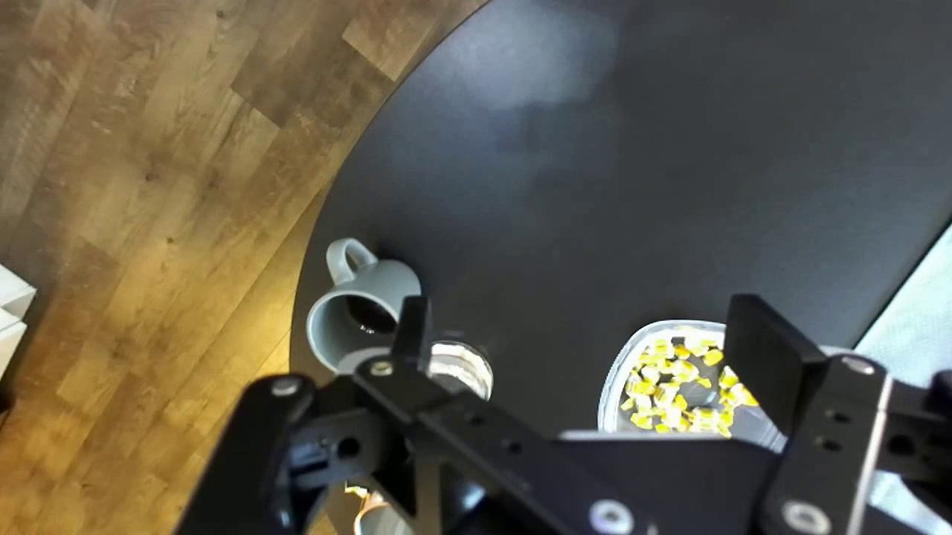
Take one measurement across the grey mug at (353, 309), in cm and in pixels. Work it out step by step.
Physical size ≈ 11.0 cm
Endpoints: (325, 366), (380, 259)
Apparent size = √((380 − 325)² + (366 − 259)²) = 120 px
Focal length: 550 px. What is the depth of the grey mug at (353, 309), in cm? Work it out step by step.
Depth = focal length × physical size ÷ apparent size = 550 × 11.0 ÷ 120 = 50.4 cm
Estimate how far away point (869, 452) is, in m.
0.084
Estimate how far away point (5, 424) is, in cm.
177.0
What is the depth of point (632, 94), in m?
0.466
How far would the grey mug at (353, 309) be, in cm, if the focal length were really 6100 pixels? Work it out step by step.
Depth = focal length × physical size ÷ apparent size = 6100 × 11.0 ÷ 120 = 559.2 cm
